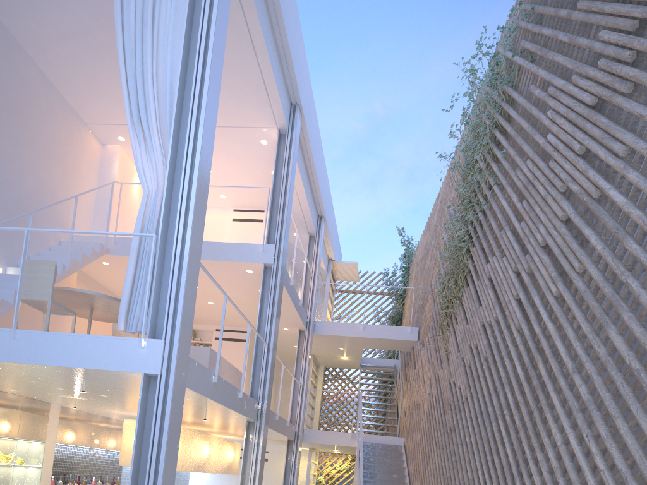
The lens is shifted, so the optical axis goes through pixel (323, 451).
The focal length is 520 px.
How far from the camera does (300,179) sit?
5.14 m

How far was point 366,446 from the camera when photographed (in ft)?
19.9

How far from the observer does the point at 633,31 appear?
1911 millimetres

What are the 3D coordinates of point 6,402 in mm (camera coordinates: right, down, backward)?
(-2413, -372, -3960)

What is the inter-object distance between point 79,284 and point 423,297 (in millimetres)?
3743

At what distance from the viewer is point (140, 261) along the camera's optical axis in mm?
2606

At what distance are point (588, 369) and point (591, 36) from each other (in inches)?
61.4

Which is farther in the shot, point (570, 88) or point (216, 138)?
point (216, 138)

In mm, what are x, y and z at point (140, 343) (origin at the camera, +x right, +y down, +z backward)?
(-850, -503, -2417)

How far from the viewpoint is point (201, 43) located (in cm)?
251

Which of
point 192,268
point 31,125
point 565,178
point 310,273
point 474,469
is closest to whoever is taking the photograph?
point 565,178

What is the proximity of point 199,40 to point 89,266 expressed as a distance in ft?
9.20

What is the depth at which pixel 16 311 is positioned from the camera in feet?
8.22

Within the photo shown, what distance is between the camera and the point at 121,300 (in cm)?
257

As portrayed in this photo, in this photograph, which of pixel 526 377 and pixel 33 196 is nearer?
pixel 526 377

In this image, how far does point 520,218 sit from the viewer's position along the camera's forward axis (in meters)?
2.95

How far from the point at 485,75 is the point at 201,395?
3134 mm

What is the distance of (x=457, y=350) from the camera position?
3.92 meters

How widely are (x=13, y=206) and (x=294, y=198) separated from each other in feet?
8.92

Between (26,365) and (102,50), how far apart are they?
2752 millimetres

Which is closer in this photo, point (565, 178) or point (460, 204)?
point (565, 178)

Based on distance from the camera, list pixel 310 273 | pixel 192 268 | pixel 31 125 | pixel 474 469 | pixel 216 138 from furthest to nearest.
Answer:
1. pixel 310 273
2. pixel 216 138
3. pixel 31 125
4. pixel 474 469
5. pixel 192 268

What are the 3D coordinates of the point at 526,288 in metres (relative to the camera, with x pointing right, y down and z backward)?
(1.07, -0.86, -2.74)
